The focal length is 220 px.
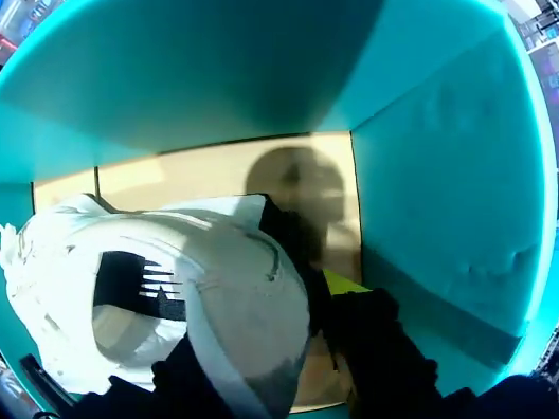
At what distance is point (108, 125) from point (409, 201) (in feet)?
0.476

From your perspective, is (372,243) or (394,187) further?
(372,243)

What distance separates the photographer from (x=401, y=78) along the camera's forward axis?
0.215 feet

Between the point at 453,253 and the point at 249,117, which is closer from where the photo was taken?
the point at 453,253

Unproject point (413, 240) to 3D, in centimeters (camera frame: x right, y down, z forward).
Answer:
(6.3, 1.6, 9.3)

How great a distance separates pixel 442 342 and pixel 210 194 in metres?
0.161

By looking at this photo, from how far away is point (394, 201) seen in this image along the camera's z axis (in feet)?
0.352

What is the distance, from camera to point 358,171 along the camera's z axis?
14.9 centimetres

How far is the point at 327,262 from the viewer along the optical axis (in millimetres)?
160

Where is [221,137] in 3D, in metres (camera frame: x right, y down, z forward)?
(-0.037, -0.045, 0.133)

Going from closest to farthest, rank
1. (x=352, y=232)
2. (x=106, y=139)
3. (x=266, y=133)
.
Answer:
(x=106, y=139)
(x=266, y=133)
(x=352, y=232)

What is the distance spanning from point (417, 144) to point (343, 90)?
0.039 m

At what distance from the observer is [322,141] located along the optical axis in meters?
0.150

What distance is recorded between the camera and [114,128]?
0.081 m

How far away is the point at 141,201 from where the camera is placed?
14.9 centimetres

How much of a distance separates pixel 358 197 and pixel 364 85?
0.095 meters

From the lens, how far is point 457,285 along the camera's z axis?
61 millimetres

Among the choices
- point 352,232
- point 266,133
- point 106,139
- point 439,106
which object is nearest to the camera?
point 439,106

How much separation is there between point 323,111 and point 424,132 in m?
0.052

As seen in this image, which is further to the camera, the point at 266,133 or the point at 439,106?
the point at 266,133

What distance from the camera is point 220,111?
0.297 ft

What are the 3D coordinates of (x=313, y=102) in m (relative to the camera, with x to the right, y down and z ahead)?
(0.015, -0.048, 0.091)

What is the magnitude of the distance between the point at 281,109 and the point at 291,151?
54 mm
